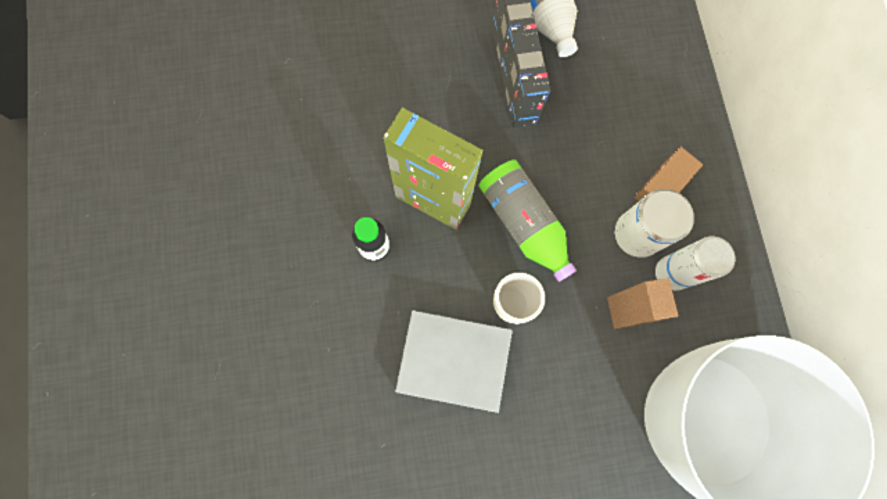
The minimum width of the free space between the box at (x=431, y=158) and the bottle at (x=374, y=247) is 0.06 m.
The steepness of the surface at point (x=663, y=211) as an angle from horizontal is 0°.
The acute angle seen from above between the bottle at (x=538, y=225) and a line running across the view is 58°.
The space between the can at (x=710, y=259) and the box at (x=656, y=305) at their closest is 0.05 m.
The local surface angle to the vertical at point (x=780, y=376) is 9°.
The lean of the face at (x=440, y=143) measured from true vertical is 90°.
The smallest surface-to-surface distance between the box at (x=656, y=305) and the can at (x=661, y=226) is 0.06 m.
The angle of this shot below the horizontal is 78°.
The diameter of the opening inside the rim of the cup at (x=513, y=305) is 0.06 m.
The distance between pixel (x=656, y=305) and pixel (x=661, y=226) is 0.12 m.
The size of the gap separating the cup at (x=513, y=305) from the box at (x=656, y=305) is 0.11 m.
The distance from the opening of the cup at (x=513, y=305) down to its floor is 0.07 m.
